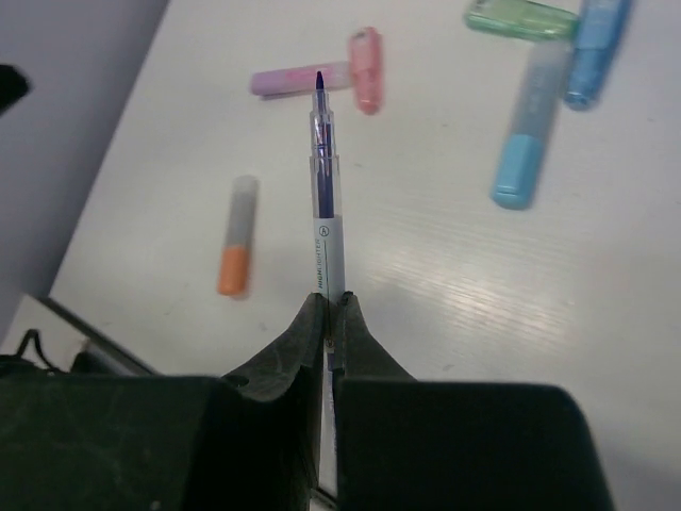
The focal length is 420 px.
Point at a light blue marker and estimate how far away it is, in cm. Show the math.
Position in the image: (549, 58)
Endpoints: (513, 118), (549, 128)
Size in pixels = √((549 - 513)² + (128 - 118)²) = 37 px
Real size ≈ 2.4 cm
Distance from the camera = focal length · real size / size in pixels = 420 · 2.4 / 37 = 27.2 cm
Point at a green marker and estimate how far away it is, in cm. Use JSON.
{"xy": [512, 18], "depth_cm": 30.2}
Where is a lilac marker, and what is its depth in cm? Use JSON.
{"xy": [299, 79], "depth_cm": 39.7}
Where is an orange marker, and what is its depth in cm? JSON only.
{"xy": [235, 263], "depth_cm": 37.8}
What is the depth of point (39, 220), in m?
0.586
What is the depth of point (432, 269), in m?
0.294
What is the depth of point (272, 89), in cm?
41.6
